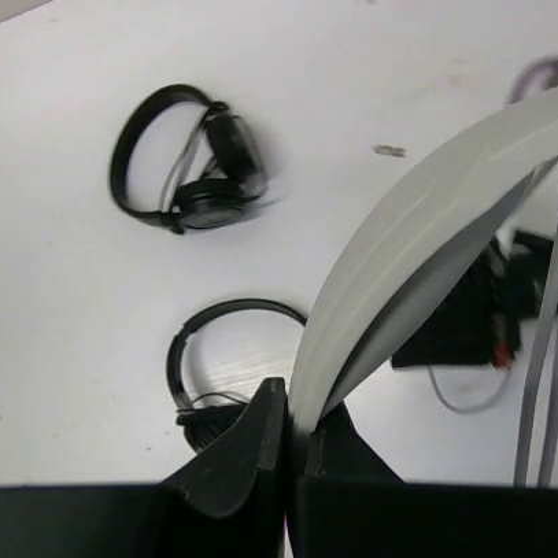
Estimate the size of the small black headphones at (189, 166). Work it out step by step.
True size ≈ 13.7 cm
Edge pixels: (159, 225), (223, 103)
Size in pixels = √((223 - 159)² + (225 - 103)²) = 138 px
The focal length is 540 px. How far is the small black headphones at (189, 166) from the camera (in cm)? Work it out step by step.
Depth = focal length · true size / size in pixels = 540 · 13.7 / 138 = 53.6 cm
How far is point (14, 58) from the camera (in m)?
0.632
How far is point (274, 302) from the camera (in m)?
0.537
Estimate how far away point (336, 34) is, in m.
0.567
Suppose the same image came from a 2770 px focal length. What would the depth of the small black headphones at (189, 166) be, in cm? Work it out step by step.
Depth = focal length · true size / size in pixels = 2770 · 13.7 / 138 = 275.0 cm
